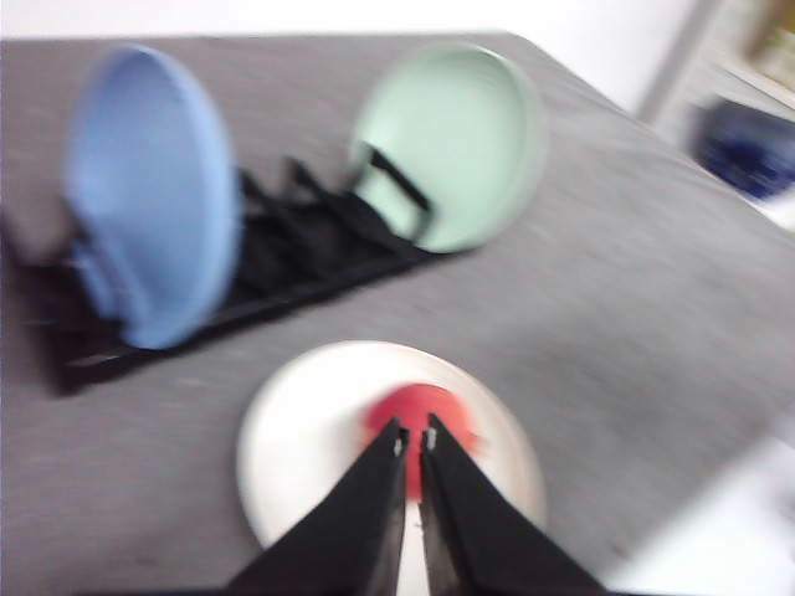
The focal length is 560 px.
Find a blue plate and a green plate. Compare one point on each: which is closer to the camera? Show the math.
Blue plate: at (150, 164), depth: about 41.9 cm
Green plate: at (454, 117), depth: about 57.9 cm
Compare the depths: 41.9 < 57.9
Closer to the camera: blue plate
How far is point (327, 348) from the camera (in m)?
0.475
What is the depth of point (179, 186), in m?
0.397
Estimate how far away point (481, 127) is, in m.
0.561
